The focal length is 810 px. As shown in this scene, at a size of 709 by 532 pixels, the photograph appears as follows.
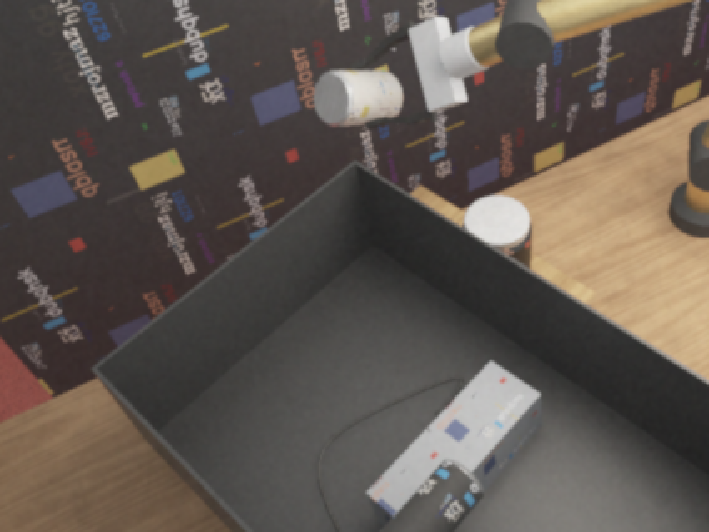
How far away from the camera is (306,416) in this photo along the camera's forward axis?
40.16 inches

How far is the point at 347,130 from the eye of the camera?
1.47 metres

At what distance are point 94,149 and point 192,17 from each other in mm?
262

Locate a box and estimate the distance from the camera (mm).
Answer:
(464, 436), 891 mm

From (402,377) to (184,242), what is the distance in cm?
62.4

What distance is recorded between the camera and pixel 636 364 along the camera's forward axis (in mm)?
852

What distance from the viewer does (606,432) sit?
3.084ft

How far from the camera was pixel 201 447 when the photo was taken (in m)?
1.02

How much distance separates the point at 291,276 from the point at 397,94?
11.66 inches

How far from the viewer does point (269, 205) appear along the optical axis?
152.4cm

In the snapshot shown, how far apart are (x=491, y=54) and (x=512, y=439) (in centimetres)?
44.8

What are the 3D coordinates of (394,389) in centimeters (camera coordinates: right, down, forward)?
(5.1, 15.4, 102.2)

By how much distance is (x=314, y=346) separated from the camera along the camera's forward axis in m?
1.08

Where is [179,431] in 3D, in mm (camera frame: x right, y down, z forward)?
(-214, 203, 1037)

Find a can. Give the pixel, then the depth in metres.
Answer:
(421, 527), 0.785 metres

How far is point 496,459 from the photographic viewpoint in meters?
0.90
